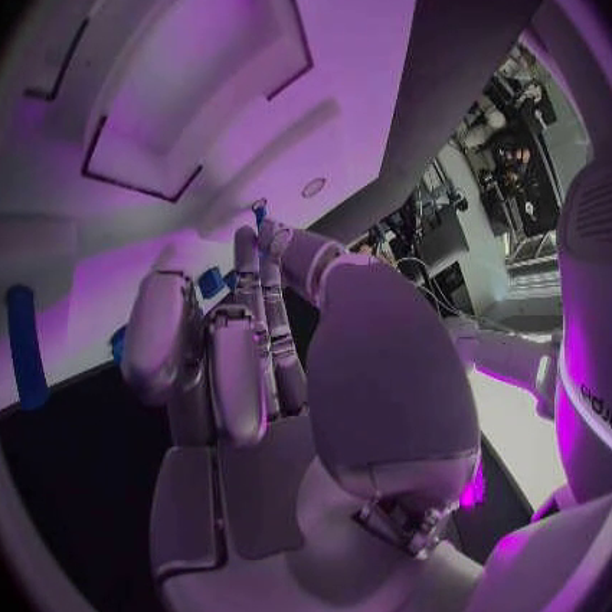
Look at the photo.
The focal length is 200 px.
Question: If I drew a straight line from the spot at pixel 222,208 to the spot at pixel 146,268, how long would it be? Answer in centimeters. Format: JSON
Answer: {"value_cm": 6.6}

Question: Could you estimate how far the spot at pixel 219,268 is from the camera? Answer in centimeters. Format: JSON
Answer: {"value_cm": 18.2}

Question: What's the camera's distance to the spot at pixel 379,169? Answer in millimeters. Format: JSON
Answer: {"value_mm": 207}

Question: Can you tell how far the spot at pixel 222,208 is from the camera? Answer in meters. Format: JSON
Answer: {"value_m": 0.111}

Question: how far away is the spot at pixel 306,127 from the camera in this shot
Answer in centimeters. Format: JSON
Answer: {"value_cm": 9.1}

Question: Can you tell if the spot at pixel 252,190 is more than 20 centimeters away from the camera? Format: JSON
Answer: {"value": false}

